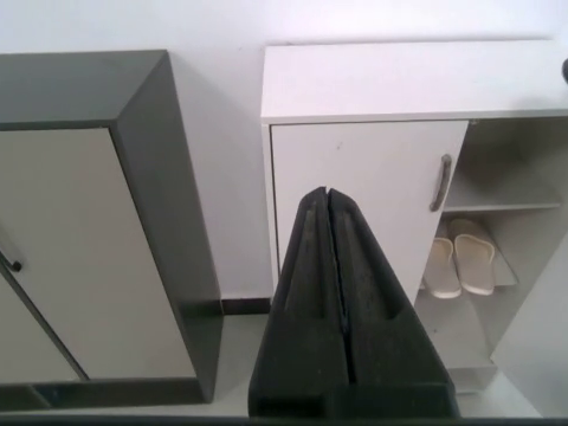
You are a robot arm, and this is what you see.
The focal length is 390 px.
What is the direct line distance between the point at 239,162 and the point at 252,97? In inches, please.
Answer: 5.4 in
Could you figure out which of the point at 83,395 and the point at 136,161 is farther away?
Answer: the point at 83,395
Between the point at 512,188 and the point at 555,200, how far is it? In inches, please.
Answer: 2.5 in
